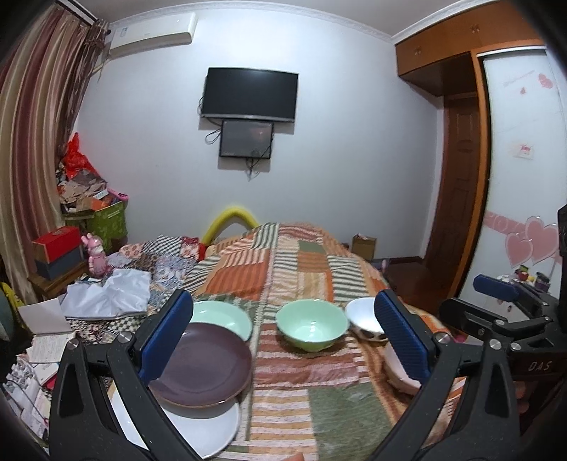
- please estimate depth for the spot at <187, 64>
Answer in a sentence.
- That's 1.30 m.
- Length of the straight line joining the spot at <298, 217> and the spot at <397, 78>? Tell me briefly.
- approx 1.81 m
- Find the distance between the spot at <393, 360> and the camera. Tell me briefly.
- Maybe 0.30 m.
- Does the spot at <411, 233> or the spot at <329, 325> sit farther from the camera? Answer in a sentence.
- The spot at <411, 233>, it's more distant.
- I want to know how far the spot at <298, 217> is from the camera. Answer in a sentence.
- That's 1.87 m.
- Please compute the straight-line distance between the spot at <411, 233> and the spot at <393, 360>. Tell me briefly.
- Just about 2.27 m.
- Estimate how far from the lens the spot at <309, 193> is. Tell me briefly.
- 1.82 m.
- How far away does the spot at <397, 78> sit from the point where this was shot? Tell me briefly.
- About 1.63 m from the camera.
